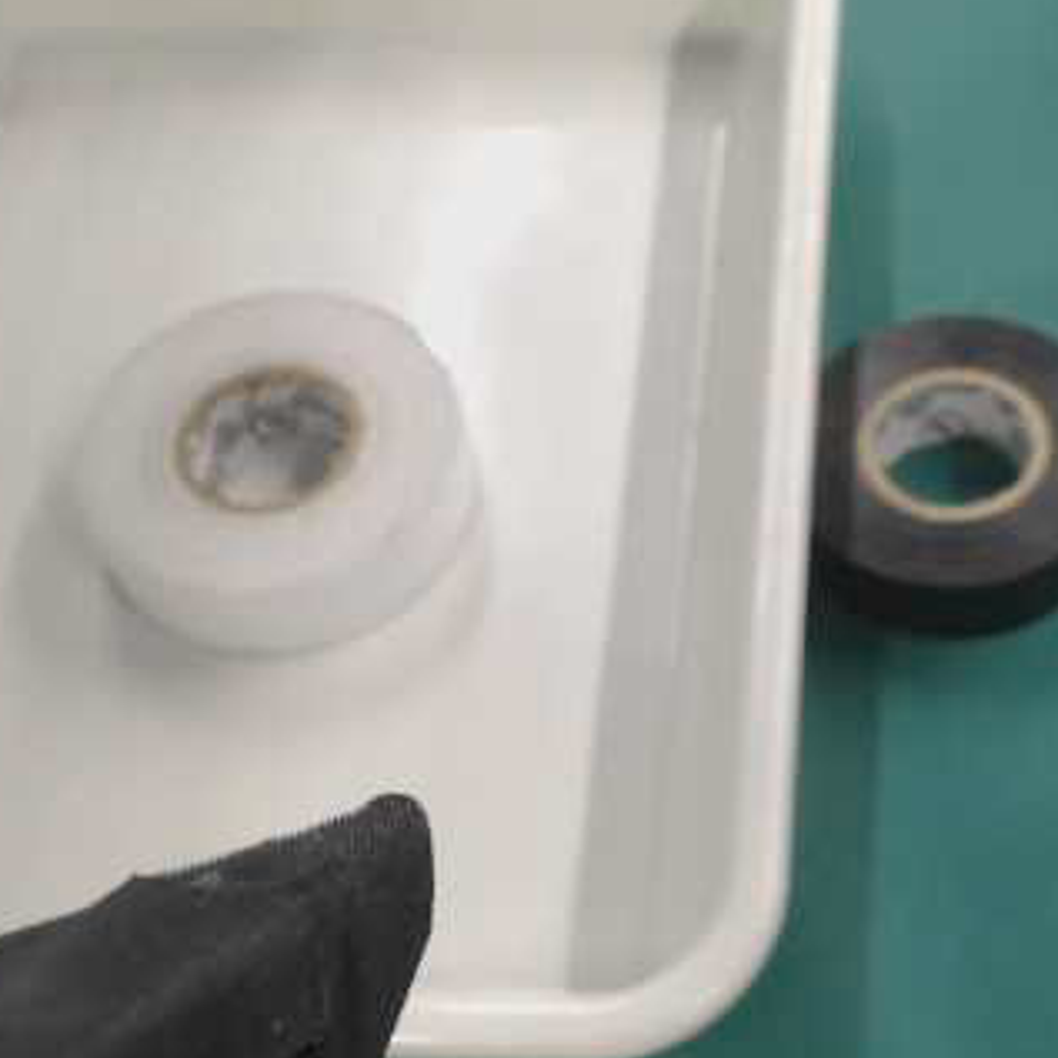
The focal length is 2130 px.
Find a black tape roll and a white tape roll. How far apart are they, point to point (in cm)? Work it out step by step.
Black tape roll: at (912, 559), depth ≈ 40.2 cm
White tape roll: at (275, 475), depth ≈ 42.8 cm
Offset in the image plane ≈ 12.8 cm
Depth offset = 42.8 - 40.2 = 2.6 cm
Distance = √(offset in the image plane² + depth offset²) = √(12.8² + 2.6²) = 13.1 cm
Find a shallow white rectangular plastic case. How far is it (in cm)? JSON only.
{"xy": [15, 171], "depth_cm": 49.0}
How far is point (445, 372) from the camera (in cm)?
45.3
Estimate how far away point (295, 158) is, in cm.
48.7
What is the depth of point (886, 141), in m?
0.480
